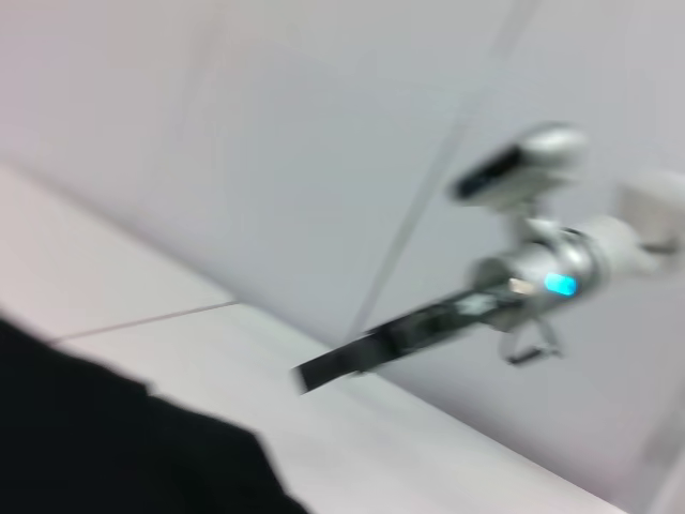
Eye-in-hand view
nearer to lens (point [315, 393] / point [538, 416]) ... point [315, 393]
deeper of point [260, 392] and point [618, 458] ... point [618, 458]
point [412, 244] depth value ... 855 millimetres
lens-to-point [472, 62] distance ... 821 millimetres
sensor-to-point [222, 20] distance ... 898 millimetres
